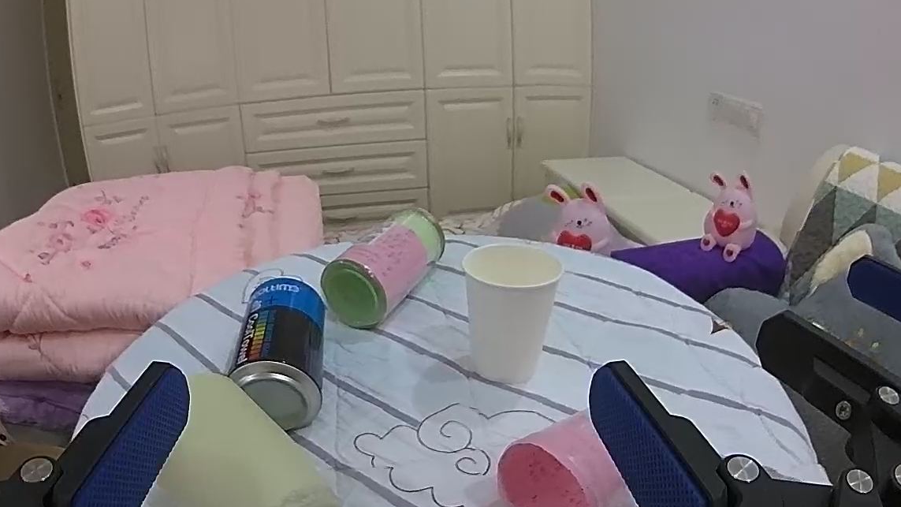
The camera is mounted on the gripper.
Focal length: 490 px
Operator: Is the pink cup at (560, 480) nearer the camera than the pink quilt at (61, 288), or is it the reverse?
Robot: the pink cup
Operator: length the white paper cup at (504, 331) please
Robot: 10.3 cm
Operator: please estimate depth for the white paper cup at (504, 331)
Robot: 32.0 cm
